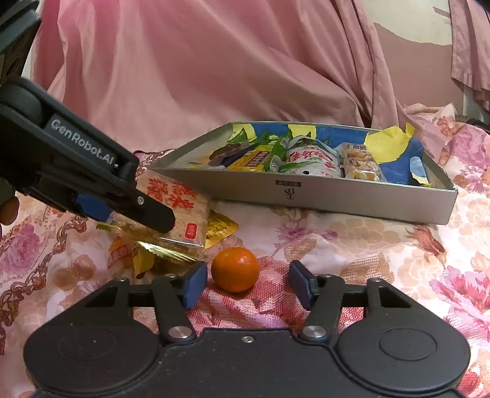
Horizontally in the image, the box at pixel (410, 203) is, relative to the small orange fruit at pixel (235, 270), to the right.
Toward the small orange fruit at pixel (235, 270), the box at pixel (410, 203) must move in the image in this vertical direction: down.
